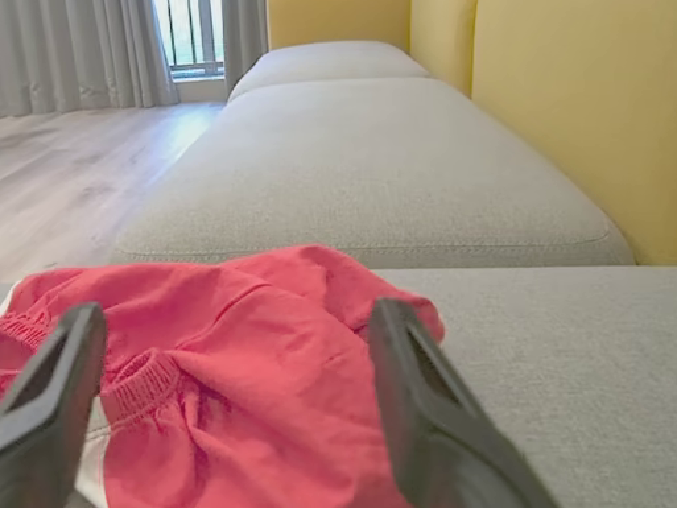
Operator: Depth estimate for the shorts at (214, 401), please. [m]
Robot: 0.28 m.
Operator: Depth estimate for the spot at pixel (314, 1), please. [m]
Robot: 2.76 m.
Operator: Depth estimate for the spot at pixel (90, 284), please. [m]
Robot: 0.33 m.
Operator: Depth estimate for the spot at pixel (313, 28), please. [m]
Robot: 2.79 m.
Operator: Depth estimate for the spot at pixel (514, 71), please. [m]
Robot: 1.25 m.
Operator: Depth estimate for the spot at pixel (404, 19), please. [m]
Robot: 2.74 m.
